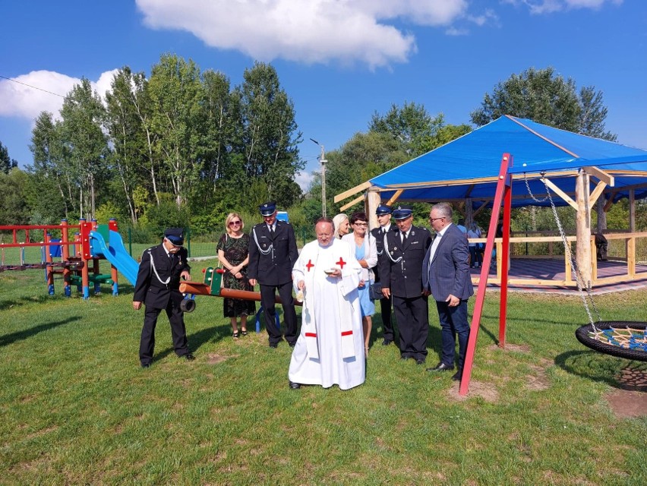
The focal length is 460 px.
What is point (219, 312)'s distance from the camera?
28.5 ft

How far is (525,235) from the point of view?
18.6 m

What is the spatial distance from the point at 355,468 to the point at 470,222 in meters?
14.9

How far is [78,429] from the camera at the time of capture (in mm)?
3826

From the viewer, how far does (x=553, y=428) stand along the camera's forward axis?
3.63 metres

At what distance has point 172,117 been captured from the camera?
122 feet

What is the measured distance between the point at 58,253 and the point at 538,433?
2164 centimetres

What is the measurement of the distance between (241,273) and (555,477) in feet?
15.6

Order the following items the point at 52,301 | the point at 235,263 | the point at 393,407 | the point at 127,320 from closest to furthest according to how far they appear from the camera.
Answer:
the point at 393,407
the point at 235,263
the point at 127,320
the point at 52,301

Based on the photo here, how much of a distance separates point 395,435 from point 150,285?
3.40m

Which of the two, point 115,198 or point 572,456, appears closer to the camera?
point 572,456

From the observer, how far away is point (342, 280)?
4.55 metres

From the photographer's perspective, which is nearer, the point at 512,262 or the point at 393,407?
the point at 393,407

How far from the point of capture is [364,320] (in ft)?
19.3

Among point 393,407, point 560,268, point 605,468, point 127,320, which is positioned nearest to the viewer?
point 605,468

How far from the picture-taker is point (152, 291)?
18.0 feet

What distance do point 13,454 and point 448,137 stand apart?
39.0 meters

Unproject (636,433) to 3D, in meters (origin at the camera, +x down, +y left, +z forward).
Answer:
(1.45, -2.38, 3.48)

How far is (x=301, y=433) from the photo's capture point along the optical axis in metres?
3.67

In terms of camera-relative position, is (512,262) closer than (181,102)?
Yes

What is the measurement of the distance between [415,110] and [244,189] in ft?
76.6

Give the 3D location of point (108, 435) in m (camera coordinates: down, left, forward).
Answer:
(1.56, 1.74, 3.71)

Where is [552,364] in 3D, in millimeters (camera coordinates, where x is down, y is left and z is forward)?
(1375, -2599, 5195)
